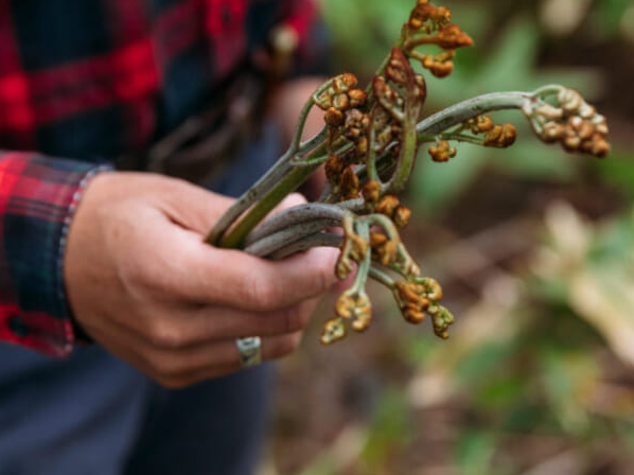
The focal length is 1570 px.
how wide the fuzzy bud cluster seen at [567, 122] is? 25 millimeters
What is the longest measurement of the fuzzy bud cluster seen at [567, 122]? 42 millimeters
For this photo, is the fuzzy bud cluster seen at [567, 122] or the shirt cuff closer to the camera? the fuzzy bud cluster
